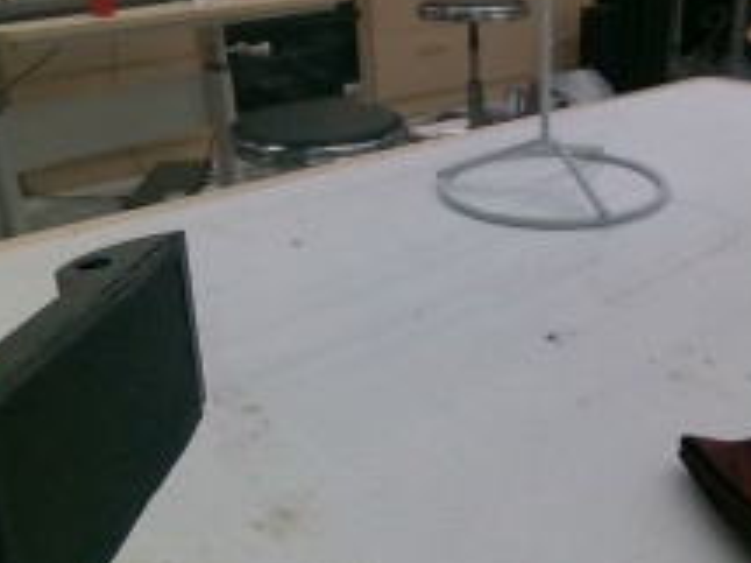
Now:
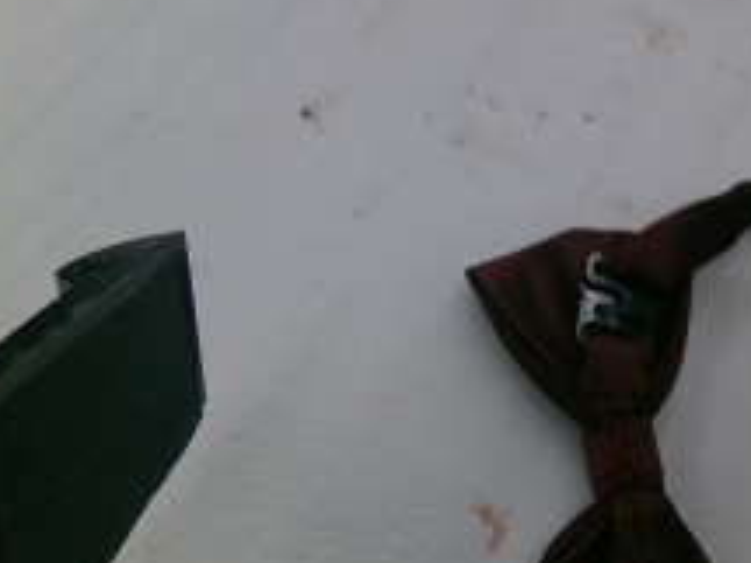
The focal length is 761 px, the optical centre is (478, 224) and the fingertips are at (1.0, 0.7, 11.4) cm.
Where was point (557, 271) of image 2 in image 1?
out of view
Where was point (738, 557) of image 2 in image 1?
out of view
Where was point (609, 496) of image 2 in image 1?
out of view
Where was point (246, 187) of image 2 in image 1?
[493, 369]
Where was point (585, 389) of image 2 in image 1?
out of view
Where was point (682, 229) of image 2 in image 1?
out of view
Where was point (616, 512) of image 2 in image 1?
out of view
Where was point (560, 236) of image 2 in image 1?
out of view
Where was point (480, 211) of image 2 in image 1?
[691, 423]
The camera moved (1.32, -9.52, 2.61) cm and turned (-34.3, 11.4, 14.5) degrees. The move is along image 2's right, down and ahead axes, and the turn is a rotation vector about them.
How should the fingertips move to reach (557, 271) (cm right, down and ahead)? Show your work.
In image 1: out of view, so can't triangulate
Estimated depth ≈ 18.9 cm
Right of the camera = (x − centre x) × depth ÷ focal length = (557 − 478) × 18.9 ÷ 761 = 2.0 cm
Down from the camera = (y − centre y) × depth ÷ focal length = (271 − 224) × 18.9 ÷ 761 = 1.2 cm
Offset = (right, down, depth) − fingertips = (2.0, 1.2, 18.9) − (1.0, 0.7, 11.4) = (1.0, 0.5, 7.5) cm
Between the fingers? no
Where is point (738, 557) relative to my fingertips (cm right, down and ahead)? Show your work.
In image 1: out of view, so can't triangulate
Estimated depth ≈ 16.2 cm
Right of the camera = (x − centre x) × depth ÷ focal length = (738 − 478) × 16.2 ÷ 761 = 5.5 cm
Down from the camera = (y − centre y) × depth ÷ focal length = (557 − 224) × 16.2 ÷ 761 = 7.1 cm
Offset = (right, down, depth) − fingertips = (5.5, 7.1, 16.2) − (1.0, 0.7, 11.4) = (4.5, 6.4, 4.8) cm
Between the fingers? no
